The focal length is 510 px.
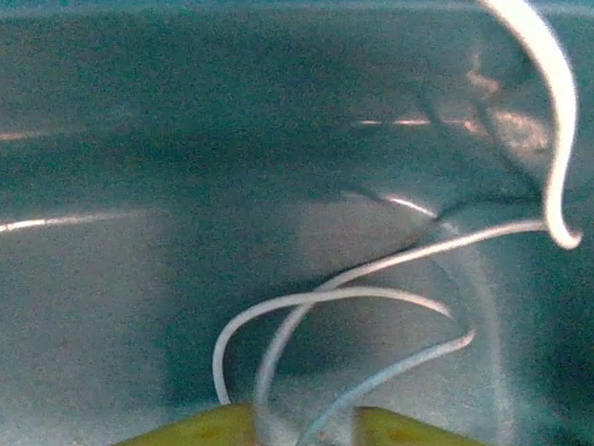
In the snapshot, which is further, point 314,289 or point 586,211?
point 314,289

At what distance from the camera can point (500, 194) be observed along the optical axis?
8.9 centimetres

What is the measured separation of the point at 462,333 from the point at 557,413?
0.081 ft

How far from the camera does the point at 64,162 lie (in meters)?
0.076

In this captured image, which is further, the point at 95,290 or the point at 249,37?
the point at 95,290

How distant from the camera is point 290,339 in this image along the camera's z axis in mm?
100

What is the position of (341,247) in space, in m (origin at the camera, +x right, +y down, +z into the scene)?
(0.009, 0.005, 0.100)

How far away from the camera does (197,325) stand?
0.098 metres

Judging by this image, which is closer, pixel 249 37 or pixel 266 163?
pixel 249 37

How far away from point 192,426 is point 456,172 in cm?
6.0

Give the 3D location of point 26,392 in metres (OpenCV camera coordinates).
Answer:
(-0.051, 0.032, 0.094)

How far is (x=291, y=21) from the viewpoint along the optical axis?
4.3 centimetres

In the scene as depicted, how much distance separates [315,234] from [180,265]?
27mm

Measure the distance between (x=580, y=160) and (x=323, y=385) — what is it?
0.205 ft

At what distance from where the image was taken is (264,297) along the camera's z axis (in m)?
0.099

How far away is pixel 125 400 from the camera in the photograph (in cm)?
9.7

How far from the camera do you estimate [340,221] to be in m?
0.099

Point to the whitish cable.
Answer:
(335, 293)
